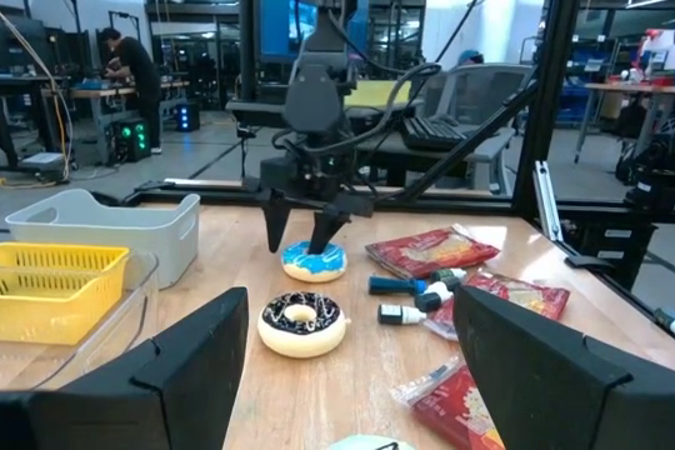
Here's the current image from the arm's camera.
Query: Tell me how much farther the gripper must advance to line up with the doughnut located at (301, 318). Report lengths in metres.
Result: 0.247 meters
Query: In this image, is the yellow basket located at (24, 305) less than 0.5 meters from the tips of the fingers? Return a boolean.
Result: True
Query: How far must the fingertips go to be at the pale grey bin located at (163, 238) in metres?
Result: 0.395 meters
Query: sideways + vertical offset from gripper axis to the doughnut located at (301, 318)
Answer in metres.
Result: Left 0.021 meters, down 0.162 meters
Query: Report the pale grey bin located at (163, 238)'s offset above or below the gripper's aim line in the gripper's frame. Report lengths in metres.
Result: Down 0.111 meters
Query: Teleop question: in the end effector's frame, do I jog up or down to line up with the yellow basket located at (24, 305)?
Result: Down
